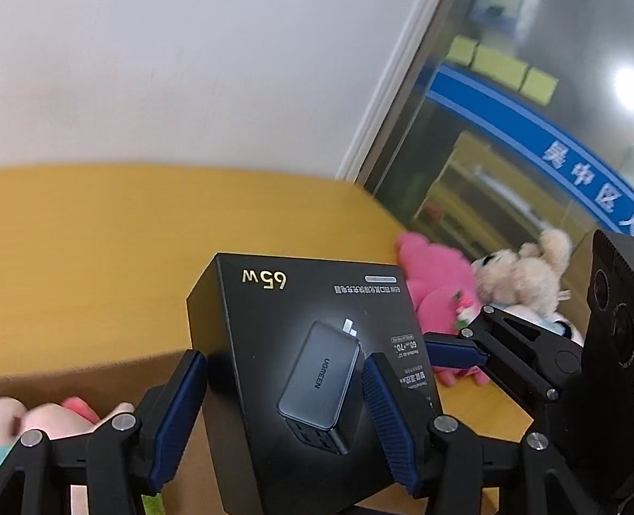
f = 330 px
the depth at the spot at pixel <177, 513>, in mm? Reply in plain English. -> The spot at pixel <177, 513> sits 195 millimeters from the camera.
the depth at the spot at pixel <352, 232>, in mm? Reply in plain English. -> The spot at pixel <352, 232> sits 715 millimeters from the camera.
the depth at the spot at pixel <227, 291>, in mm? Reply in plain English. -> The spot at pixel <227, 291> sits 123 millimeters from the camera.
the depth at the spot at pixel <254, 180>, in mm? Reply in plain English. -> The spot at pixel <254, 180> sits 729 millimeters from the camera.
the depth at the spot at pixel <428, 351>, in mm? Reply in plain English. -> The spot at pixel <428, 351> sits 175 millimeters from the camera.
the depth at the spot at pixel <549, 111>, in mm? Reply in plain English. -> The spot at pixel <549, 111> sits 564 millimeters from the camera.
